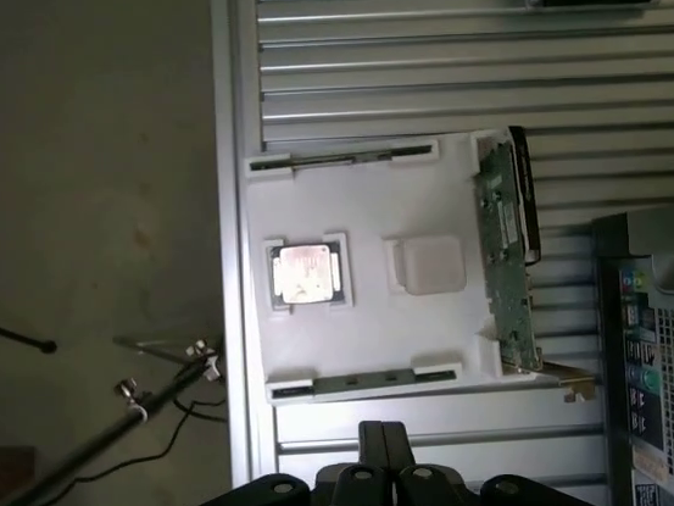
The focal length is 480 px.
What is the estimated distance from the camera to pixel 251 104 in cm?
38.6

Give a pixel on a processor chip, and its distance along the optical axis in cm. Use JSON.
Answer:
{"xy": [308, 272], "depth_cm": 36.0}

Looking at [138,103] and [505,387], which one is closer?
[505,387]

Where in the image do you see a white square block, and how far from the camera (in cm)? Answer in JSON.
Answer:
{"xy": [427, 265], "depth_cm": 23.1}

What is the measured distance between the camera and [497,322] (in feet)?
1.129

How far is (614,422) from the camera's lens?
356mm

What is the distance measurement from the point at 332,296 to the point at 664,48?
337 millimetres

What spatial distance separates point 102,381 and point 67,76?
0.811 metres

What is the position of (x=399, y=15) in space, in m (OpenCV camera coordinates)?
(0.050, -0.193, 0.387)

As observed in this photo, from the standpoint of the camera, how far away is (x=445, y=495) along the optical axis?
0.097 meters

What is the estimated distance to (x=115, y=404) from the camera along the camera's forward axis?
123.4 centimetres

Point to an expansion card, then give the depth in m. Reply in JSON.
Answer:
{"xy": [508, 250], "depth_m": 0.316}

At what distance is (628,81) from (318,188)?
10.46 inches

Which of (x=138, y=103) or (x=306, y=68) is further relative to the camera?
(x=138, y=103)

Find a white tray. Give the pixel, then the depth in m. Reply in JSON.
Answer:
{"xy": [384, 323], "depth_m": 0.370}

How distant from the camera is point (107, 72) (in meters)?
1.277

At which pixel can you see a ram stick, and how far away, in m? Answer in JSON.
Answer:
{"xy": [366, 381], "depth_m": 0.358}

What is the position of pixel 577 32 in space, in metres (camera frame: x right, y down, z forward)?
(0.195, -0.179, 0.382)

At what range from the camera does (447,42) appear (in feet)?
1.262

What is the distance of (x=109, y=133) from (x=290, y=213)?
1095 millimetres

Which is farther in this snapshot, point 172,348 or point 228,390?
point 172,348

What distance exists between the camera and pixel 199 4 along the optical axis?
4.164 ft
